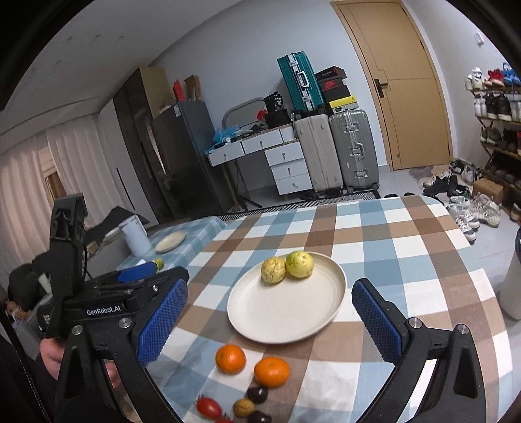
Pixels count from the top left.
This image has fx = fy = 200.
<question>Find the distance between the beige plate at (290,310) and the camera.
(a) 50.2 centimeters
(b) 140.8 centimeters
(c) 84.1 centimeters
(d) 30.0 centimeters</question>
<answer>d</answer>
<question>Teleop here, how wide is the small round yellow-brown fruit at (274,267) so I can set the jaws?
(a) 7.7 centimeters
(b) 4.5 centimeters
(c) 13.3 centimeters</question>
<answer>b</answer>
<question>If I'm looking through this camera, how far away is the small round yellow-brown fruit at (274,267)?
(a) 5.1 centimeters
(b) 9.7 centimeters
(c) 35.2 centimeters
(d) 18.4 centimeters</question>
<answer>c</answer>
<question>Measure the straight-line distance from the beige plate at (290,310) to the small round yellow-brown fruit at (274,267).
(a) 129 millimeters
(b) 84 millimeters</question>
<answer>b</answer>
